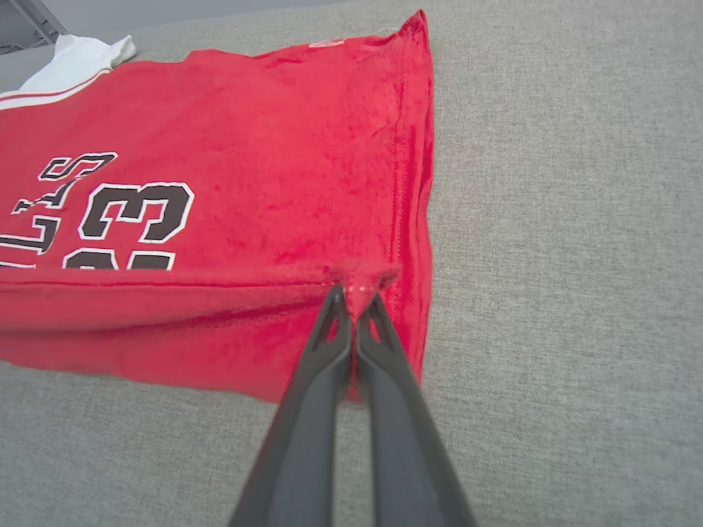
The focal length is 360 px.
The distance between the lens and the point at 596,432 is 0.142 metres.
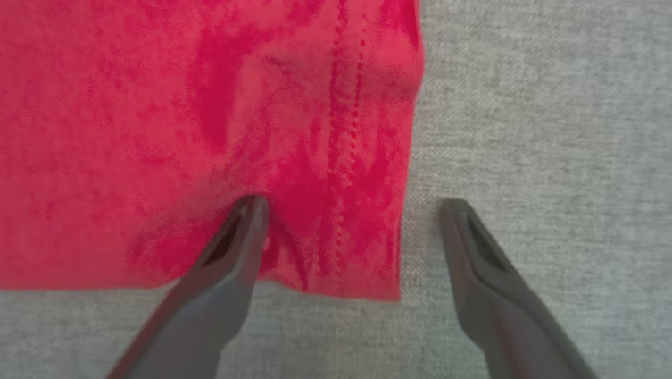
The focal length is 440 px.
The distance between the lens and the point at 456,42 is 0.104 metres.
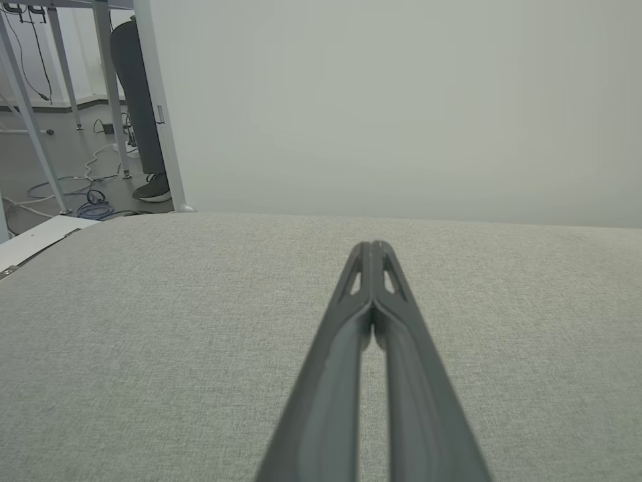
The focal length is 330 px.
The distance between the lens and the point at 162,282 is 0.348 metres.
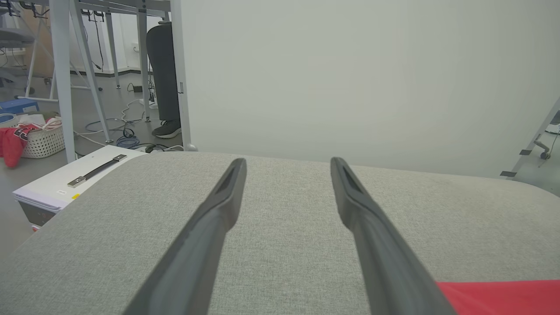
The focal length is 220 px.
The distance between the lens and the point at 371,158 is 0.746 metres.
